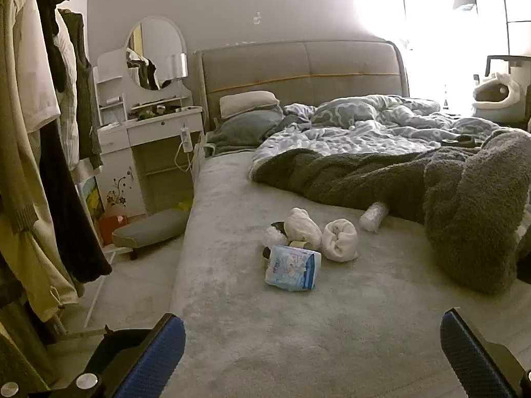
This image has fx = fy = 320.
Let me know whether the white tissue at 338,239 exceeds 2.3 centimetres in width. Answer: yes
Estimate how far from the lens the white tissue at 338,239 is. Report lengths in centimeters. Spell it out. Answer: forty-seven centimetres
